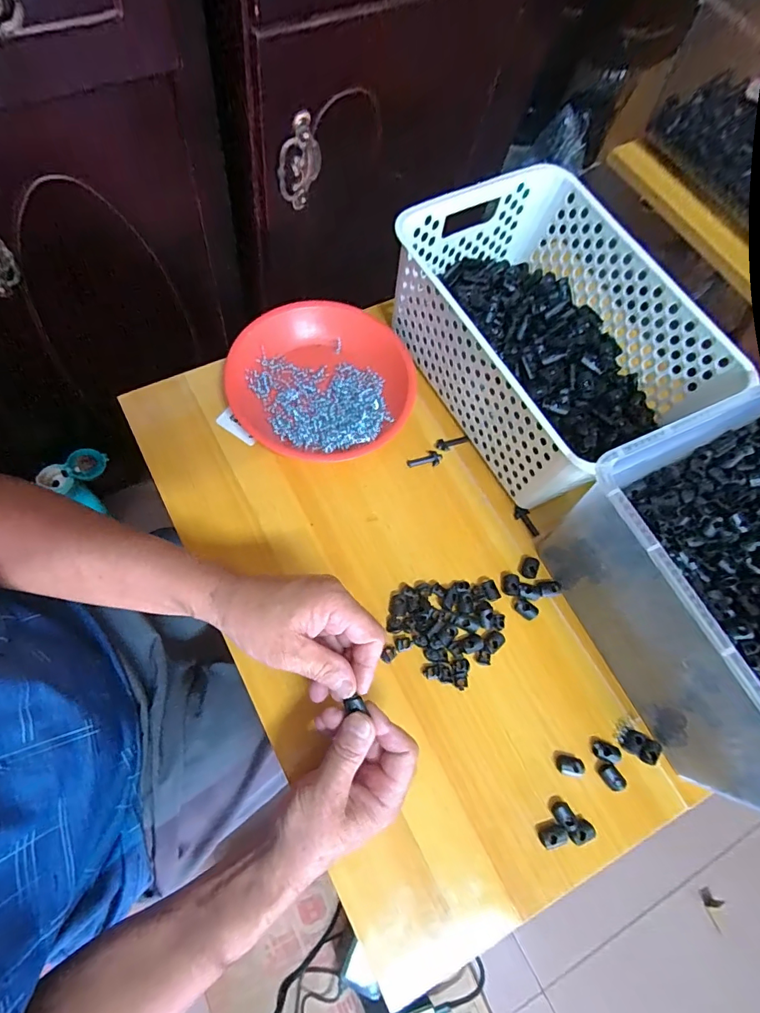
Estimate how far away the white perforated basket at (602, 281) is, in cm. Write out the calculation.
Opposite edges: (403, 210), (594, 478)
Real span ≈ 33.0 cm
Span in pixels = √((594 - 403)² + (478 - 210)²) = 329 px
Focal length ≈ 440 px
Depth = focal length × real span / span in pixels = 440 × 33.0 / 329 = 44.1 cm
